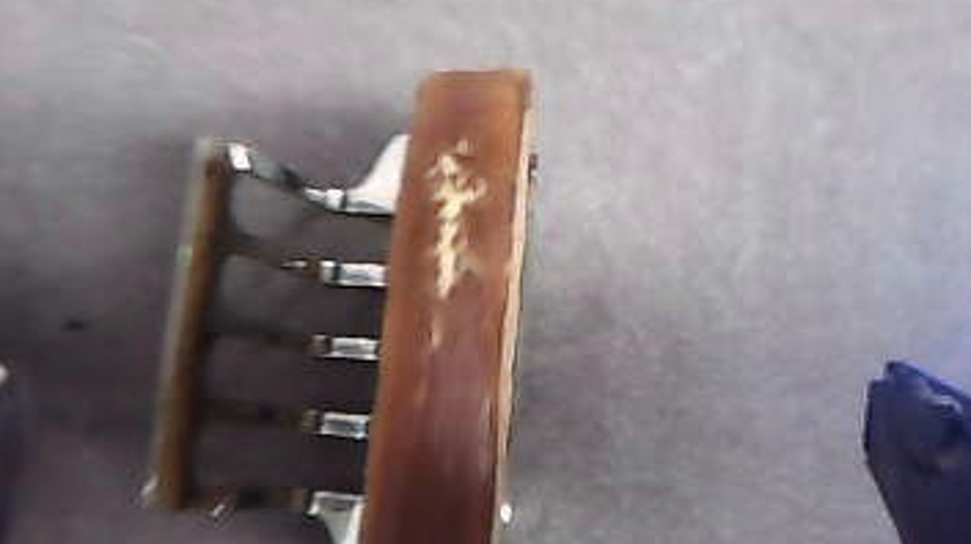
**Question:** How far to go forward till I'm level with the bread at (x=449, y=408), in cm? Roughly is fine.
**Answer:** 3cm

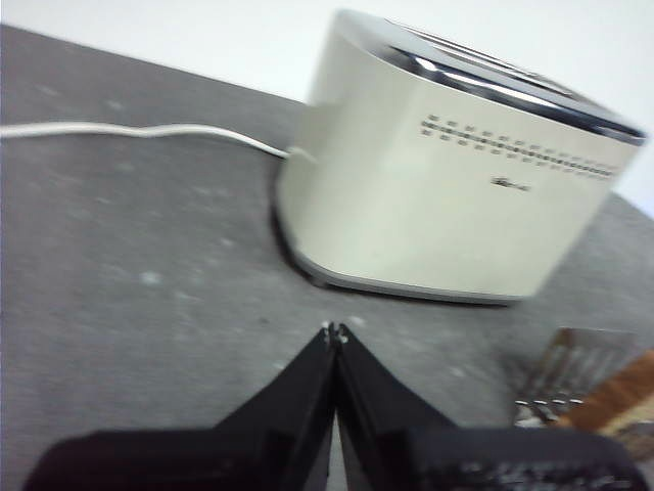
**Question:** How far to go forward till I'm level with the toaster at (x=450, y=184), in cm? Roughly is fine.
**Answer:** 18cm

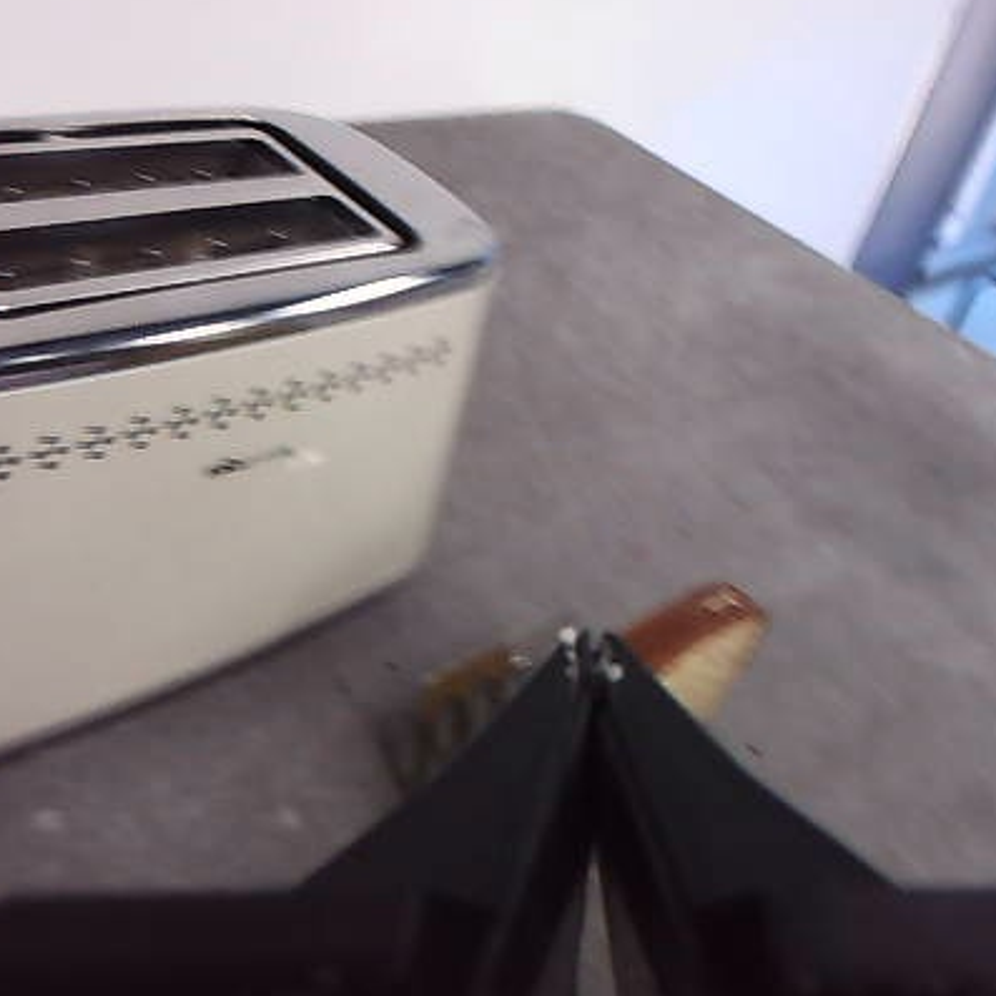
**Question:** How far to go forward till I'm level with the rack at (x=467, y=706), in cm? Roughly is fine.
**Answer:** 27cm

